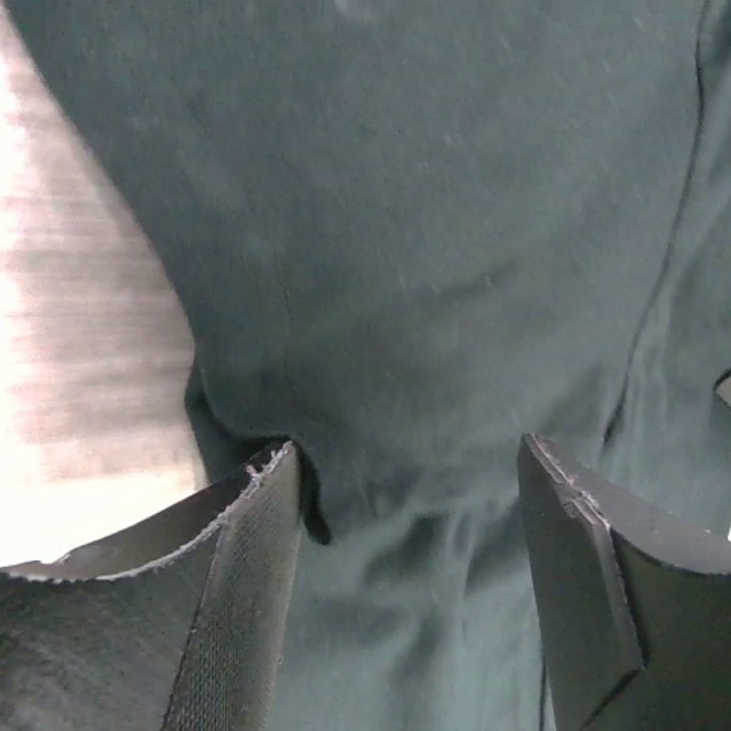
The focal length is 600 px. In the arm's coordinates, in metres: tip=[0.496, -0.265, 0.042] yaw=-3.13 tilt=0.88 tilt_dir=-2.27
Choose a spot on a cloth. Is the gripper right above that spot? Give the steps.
Cloth: at (448, 227)
Going straight down, the gripper lands at: (373, 421)
Gap right in the image ≈ 0.025 m
Gap up in the image ≈ 0.052 m
Image right, in the arm's axes = (cos(yaw), sin(yaw)) = (cos(-3.13), sin(-3.13)) = (-1.000, -0.012)
Image up, in the arm's axes = (-sin(yaw), cos(yaw)) = (0.012, -1.000)
Move = gap right * image right + gap up * image up = 0.025 * (-1.000, -0.012) + 0.052 * (0.012, -1.000) = (-0.024, -0.052) m
New position = tip + move = (0.496, -0.265) + (-0.024, -0.052) = (0.472, -0.317) m
Length of the move = sqrt((-0.024)^2 + (-0.052)^2) = 0.057 m
Lined up (within 0.02 m)? 0.057 >= 0.02, so no
